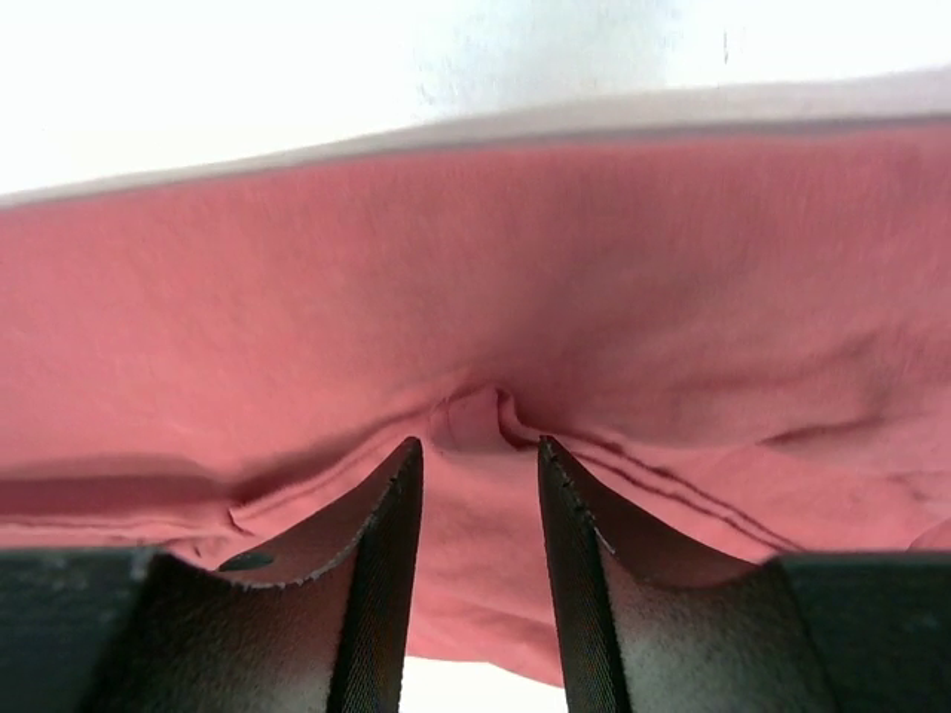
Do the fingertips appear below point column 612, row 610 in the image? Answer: no
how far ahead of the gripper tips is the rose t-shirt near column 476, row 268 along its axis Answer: ~0.8 in
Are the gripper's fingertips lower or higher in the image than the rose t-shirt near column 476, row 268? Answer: lower
